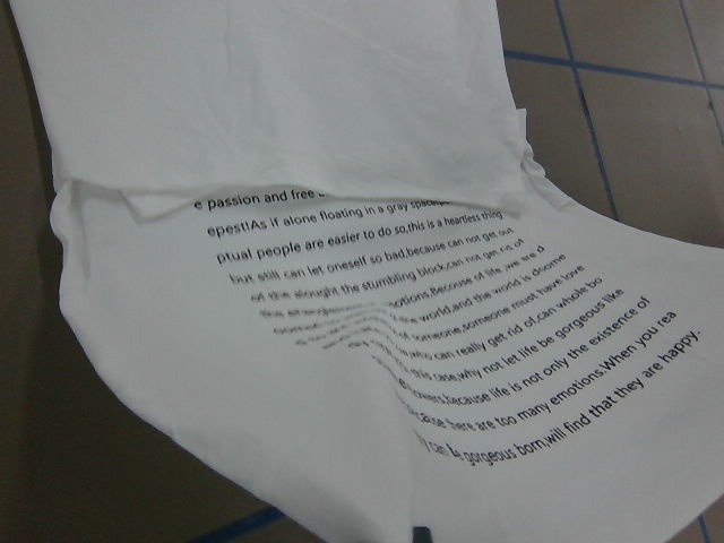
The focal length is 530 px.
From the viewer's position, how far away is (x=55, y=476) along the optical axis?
30.2 centimetres

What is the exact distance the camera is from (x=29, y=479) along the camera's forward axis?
0.297 meters

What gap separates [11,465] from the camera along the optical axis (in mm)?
300

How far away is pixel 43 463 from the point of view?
300 millimetres

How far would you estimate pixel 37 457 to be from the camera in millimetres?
300

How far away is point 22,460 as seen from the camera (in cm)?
29.7

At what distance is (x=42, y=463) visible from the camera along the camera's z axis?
300 millimetres
